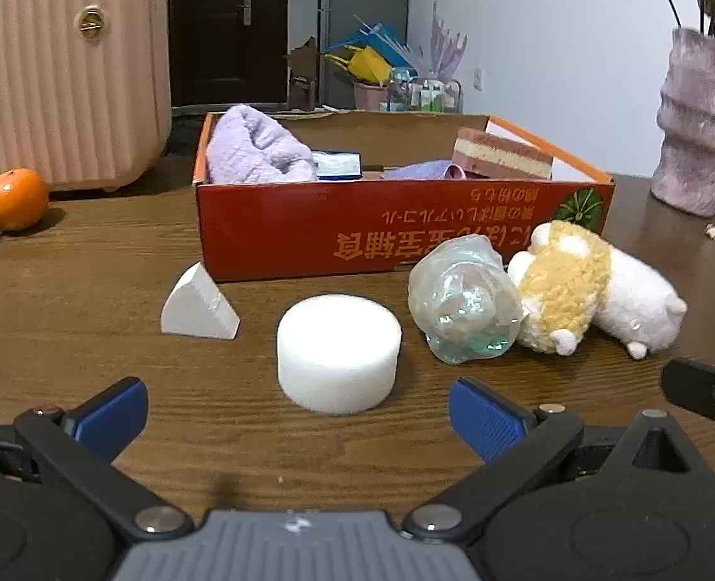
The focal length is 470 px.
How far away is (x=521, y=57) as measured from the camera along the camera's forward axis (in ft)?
4.556

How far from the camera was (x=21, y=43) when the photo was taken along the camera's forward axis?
1.039ft

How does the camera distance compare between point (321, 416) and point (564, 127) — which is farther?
point (564, 127)

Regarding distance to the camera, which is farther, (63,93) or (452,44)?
(452,44)

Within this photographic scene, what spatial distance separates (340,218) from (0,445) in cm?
24.9

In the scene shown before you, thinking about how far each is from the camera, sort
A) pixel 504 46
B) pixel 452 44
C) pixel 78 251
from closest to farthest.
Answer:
pixel 78 251, pixel 504 46, pixel 452 44

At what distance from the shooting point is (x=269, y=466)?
0.193m

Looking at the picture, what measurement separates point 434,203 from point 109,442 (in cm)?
25.6

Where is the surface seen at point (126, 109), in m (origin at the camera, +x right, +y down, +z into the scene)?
(-0.212, -0.169, 0.380)

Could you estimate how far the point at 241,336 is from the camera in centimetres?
26.6

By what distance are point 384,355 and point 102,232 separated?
28.4 centimetres

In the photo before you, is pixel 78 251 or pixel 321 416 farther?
pixel 78 251

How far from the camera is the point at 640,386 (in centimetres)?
24.7

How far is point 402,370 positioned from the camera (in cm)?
25.2

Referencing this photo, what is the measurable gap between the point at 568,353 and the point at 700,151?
0.477 m

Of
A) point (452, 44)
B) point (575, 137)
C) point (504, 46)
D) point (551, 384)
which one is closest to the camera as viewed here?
point (551, 384)

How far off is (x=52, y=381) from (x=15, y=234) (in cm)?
22.2

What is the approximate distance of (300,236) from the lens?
11.91 inches

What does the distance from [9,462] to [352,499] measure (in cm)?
13.7

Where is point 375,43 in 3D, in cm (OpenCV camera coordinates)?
(12.9, -134.3, 234.9)

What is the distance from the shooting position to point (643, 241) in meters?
0.428

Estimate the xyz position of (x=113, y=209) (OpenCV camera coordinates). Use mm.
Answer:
(-230, -76, 403)

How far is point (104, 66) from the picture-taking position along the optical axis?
35.1 centimetres
